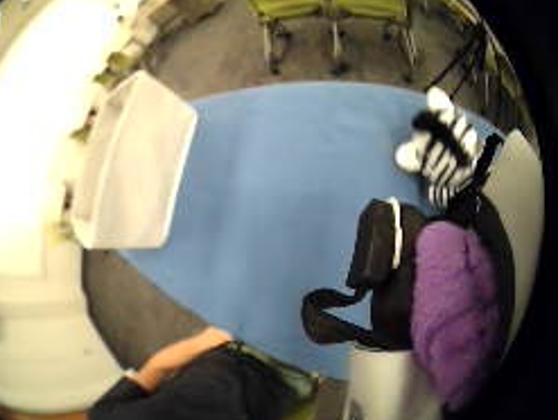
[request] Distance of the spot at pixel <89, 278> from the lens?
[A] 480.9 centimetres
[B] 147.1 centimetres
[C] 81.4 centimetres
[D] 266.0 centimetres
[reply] [B] 147.1 centimetres
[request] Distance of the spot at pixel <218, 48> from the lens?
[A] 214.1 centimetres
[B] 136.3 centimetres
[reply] [B] 136.3 centimetres
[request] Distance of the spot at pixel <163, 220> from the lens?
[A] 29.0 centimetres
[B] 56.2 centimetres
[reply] [A] 29.0 centimetres
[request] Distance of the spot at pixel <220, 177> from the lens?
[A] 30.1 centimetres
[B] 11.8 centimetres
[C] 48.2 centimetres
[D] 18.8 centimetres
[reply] [A] 30.1 centimetres
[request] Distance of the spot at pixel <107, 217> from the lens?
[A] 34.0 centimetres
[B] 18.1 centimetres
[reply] [B] 18.1 centimetres
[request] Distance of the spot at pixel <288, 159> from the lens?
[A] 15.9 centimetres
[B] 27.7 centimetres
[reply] [B] 27.7 centimetres
